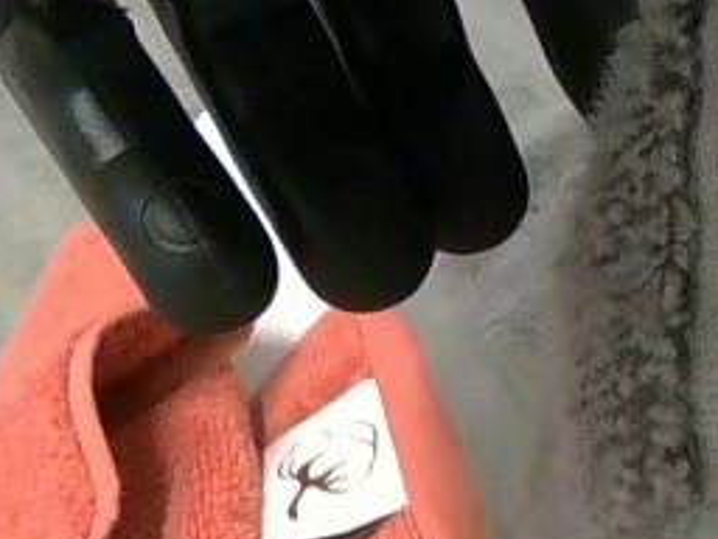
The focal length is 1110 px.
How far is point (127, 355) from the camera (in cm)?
27.4
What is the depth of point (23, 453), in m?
0.255
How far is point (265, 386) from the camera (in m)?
0.311
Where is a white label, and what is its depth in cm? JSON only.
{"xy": [332, 470], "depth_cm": 24.9}
